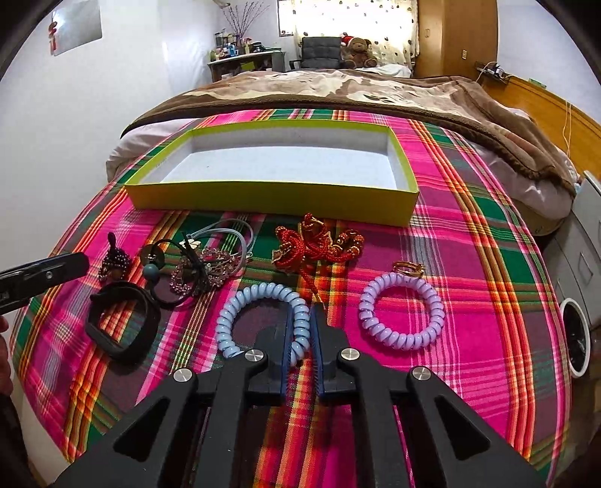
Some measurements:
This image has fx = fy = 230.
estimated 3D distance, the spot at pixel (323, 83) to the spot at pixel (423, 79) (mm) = 1093
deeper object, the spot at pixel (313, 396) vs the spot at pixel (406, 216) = spot at pixel (406, 216)
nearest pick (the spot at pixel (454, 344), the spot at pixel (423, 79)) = spot at pixel (454, 344)
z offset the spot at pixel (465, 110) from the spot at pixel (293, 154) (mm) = 554
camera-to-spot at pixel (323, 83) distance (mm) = 920
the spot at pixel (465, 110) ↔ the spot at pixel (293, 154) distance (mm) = 1221
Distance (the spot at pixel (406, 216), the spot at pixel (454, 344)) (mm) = 98
